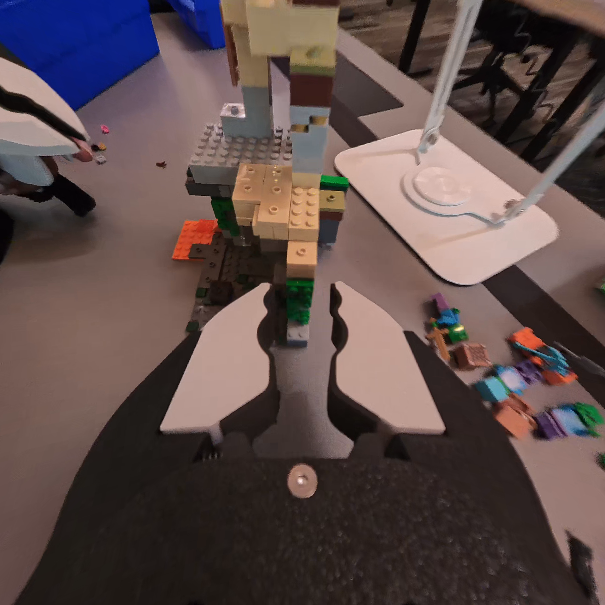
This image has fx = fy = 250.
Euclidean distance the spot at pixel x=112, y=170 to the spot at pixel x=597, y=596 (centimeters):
53
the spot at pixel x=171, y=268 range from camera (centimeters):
24
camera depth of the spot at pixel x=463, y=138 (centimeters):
36
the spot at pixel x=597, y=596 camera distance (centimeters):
14
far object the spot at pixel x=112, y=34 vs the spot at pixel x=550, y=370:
spot at pixel x=112, y=34
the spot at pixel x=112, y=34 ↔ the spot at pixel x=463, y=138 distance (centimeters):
52
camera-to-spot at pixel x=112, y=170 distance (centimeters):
30
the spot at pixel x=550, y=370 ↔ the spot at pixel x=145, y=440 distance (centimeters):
26
